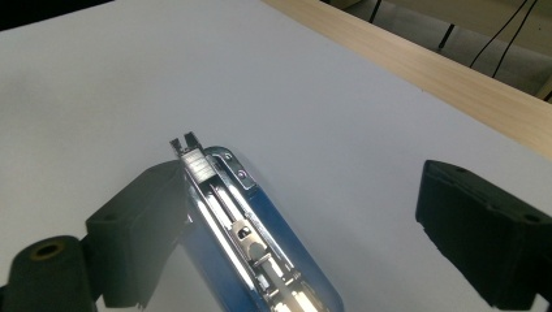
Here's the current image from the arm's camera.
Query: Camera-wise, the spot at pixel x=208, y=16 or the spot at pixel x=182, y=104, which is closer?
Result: The spot at pixel x=182, y=104
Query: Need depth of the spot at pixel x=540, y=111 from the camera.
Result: Around 26 cm
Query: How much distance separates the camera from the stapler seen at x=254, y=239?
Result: Around 14 cm
